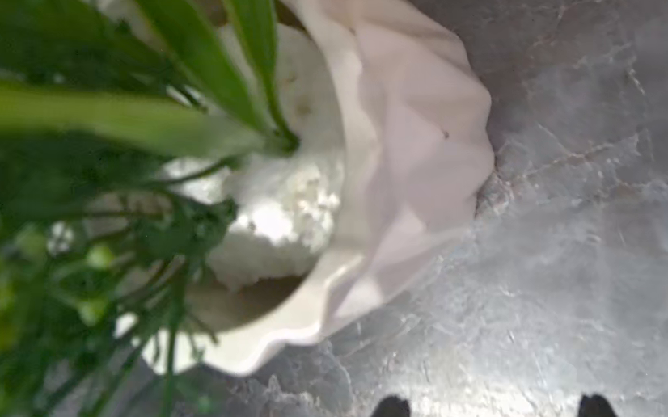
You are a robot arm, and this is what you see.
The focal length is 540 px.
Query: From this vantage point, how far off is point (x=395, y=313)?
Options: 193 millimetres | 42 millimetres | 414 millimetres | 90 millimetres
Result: 193 millimetres
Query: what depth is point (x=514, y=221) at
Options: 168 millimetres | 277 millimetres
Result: 168 millimetres
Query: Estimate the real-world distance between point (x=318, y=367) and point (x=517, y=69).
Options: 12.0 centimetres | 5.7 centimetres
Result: 12.0 centimetres
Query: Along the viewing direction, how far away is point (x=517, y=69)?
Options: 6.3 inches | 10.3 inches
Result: 6.3 inches
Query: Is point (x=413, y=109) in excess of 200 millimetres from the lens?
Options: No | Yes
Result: No
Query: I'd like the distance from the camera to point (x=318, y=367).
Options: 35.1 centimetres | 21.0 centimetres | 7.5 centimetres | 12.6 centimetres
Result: 21.0 centimetres
